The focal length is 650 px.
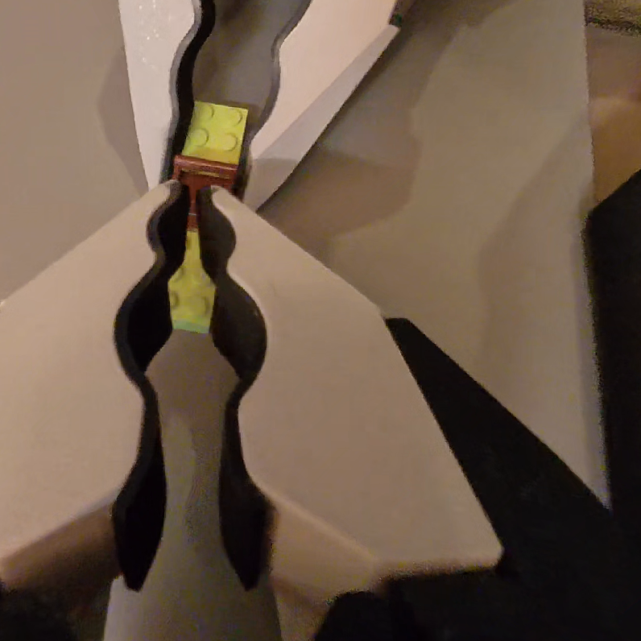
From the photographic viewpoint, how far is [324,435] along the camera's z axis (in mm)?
81

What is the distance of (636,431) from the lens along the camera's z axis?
0.179 m

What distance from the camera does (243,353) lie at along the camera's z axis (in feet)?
0.352

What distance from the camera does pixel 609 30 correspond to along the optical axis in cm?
31.0

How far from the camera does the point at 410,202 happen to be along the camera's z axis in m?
0.195

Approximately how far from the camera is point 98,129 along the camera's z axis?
0.587 feet

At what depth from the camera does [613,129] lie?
0.265 meters

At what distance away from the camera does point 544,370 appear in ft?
0.625

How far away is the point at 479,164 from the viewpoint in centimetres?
20.2
